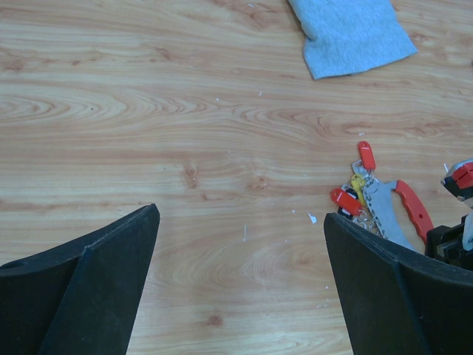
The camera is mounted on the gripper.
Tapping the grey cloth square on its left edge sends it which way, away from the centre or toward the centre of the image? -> Away from the centre.
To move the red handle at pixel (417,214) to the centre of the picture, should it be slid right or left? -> Left.
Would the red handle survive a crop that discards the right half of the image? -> No.
